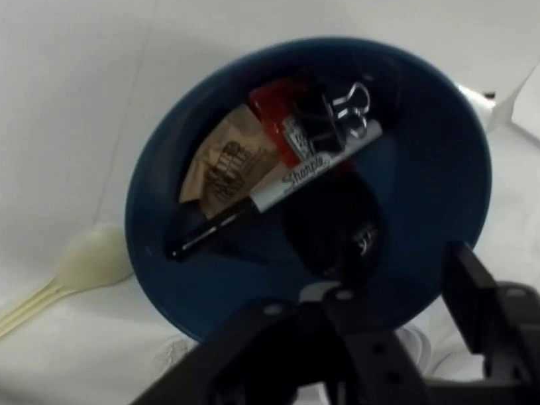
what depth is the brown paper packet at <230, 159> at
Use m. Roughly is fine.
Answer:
0.27 metres
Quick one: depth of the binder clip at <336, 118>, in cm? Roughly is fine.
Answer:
25 centimetres
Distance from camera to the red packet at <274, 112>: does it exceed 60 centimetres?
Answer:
No
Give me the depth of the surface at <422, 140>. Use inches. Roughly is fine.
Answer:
10 inches
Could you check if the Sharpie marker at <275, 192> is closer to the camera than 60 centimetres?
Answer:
Yes
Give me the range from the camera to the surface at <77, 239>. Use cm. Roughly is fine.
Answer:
29 centimetres
